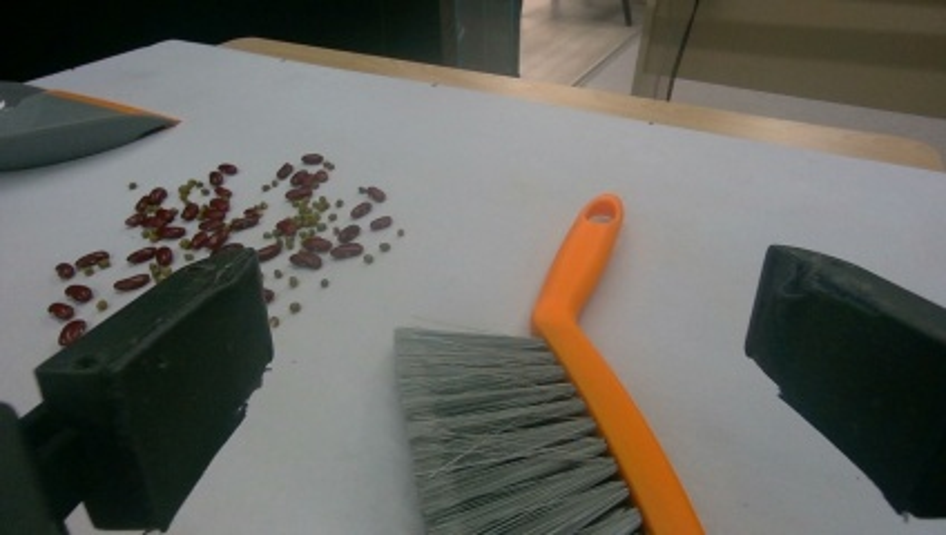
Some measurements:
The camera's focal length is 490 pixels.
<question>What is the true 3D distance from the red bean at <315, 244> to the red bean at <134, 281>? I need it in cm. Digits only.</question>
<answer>9.2</answer>
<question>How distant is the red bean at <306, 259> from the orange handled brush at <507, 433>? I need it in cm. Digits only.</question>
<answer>14.9</answer>
